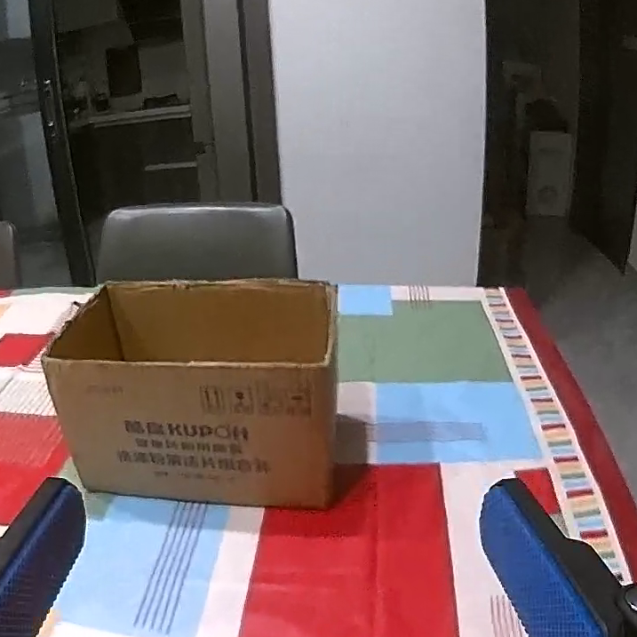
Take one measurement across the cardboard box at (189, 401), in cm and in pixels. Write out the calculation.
Physical size ~ 20.5 cm
Edges: (189, 283), (189, 499)
Apparent size = 499 - 283 = 216 px
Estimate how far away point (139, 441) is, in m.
0.439
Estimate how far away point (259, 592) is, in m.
0.384
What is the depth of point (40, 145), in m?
1.723
